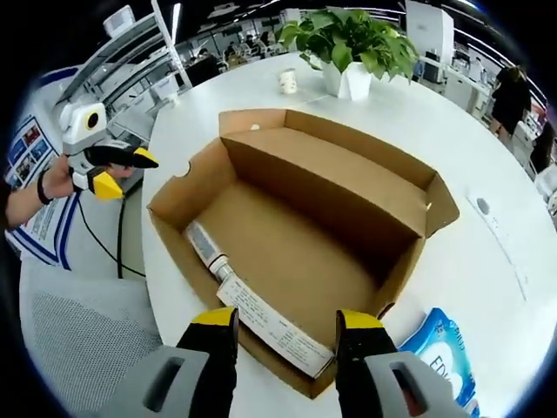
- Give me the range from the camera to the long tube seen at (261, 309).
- Roughly 145 millimetres.
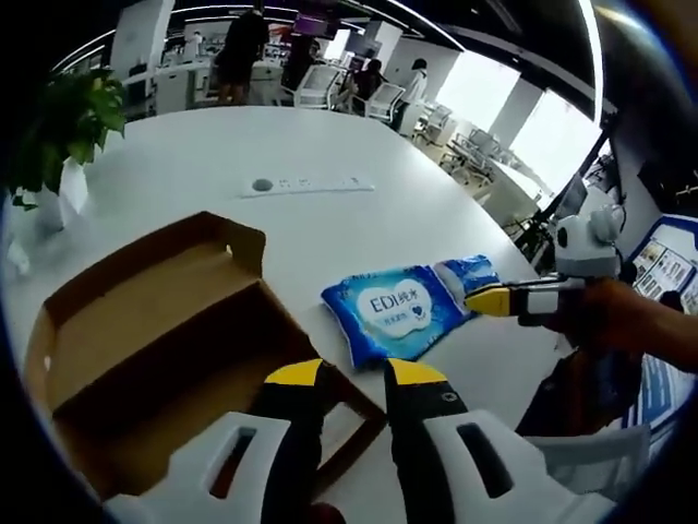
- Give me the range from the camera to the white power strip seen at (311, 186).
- Roughly 441 millimetres.
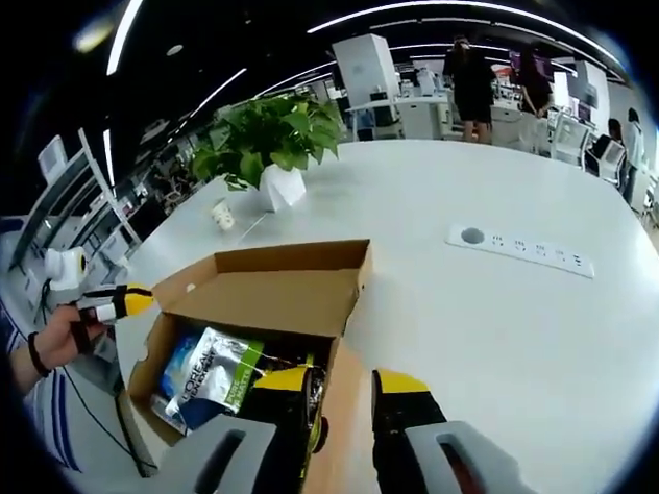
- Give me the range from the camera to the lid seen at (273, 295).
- Roughly 256 millimetres.
